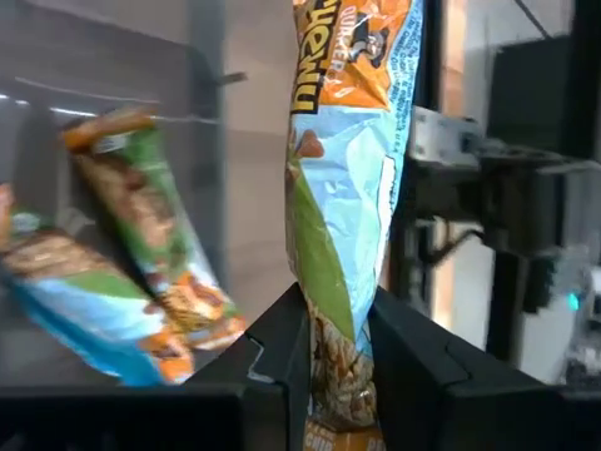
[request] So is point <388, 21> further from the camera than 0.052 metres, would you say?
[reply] yes
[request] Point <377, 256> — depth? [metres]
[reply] About 0.090 metres.
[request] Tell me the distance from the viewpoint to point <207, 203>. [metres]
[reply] 0.240 metres from the camera.
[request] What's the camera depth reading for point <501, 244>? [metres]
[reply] Close to 0.346 metres.
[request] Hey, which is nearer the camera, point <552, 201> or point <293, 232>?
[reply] Going with point <293, 232>.
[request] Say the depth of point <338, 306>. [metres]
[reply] About 0.085 metres from the camera.
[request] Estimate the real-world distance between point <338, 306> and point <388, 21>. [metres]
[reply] It comes to 0.066 metres.
